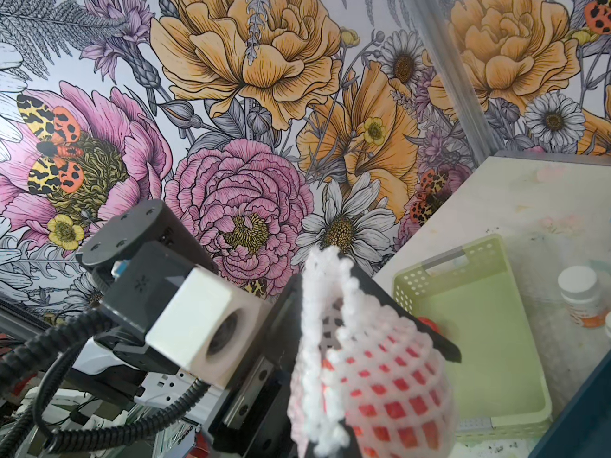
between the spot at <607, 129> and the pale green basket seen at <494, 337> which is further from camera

The spot at <607, 129>

